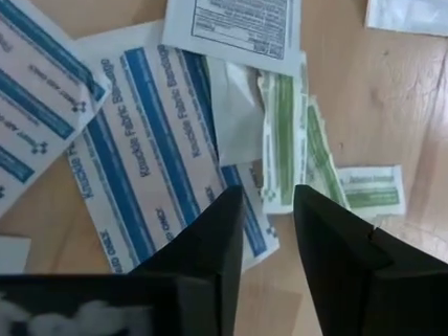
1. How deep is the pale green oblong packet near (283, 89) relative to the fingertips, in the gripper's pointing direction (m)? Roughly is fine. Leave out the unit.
0.03
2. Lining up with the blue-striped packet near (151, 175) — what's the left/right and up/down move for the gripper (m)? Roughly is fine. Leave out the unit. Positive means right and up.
(-0.04, 0.01)
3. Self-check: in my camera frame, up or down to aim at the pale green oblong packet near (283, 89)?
up
